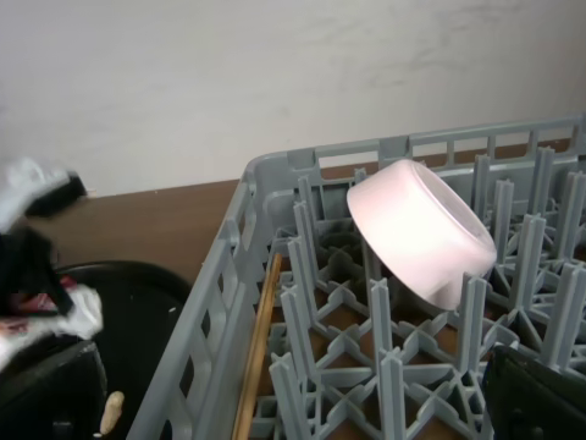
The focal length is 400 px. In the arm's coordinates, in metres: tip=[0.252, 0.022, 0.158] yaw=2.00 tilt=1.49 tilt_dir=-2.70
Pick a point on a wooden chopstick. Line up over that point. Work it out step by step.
Wooden chopstick: at (261, 342)
Where the gripper would land: below the image
Gap right in the image ≈ -0.047 m
Gap up in the image ≈ 0.147 m
Image right, in the arm's axes = (cos(yaw), sin(yaw)) = (cos(2.00), sin(2.00)) = (-0.416, 0.909)
Image up, in the arm's axes = (-sin(yaw), cos(yaw)) = (-0.909, -0.416)
Move = gap right * image right + gap up * image up = -0.047 * (-0.416, 0.909) + 0.147 * (-0.909, -0.416) = (-0.114, -0.104) m
Goal = tip + move = (0.252, 0.022) + (-0.114, -0.104) = (0.138, -0.082) m
Length of the move = sqrt((-0.114)^2 + (-0.104)^2) = 0.154 m
Lined up already (within 0.02 m)? 0.154 >= 0.02, so no
